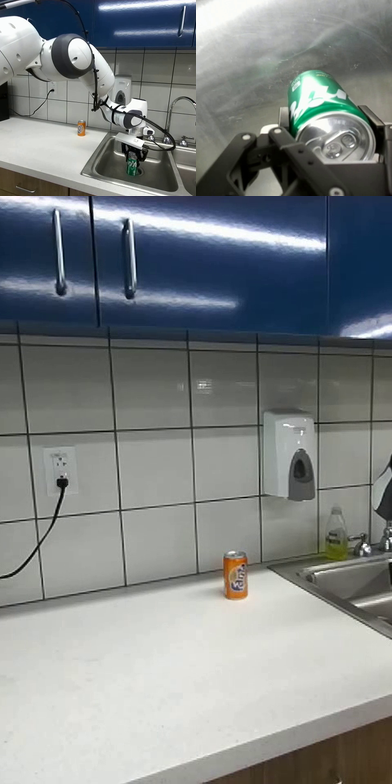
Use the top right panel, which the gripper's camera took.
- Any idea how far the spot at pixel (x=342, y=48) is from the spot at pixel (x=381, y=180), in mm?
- 192 mm
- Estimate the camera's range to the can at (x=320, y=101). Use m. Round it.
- 0.14 m
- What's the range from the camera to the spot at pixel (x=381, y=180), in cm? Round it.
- 8 cm
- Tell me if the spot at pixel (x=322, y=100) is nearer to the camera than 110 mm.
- Nope
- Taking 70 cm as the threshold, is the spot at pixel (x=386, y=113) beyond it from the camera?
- Nope
